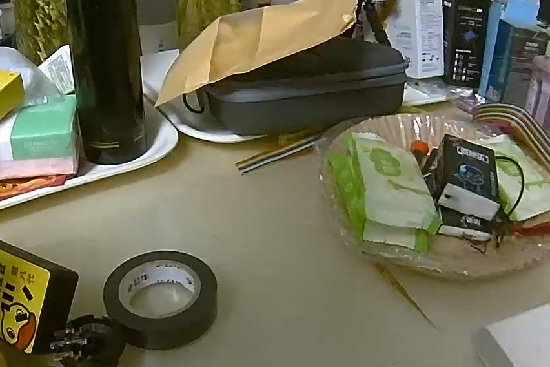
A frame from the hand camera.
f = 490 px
In this photo, the way the box at (465,166) must go, left or right, to reach the black tape roll is left.
Vertical direction in the photo, the black tape roll to the box at (465,166): up.
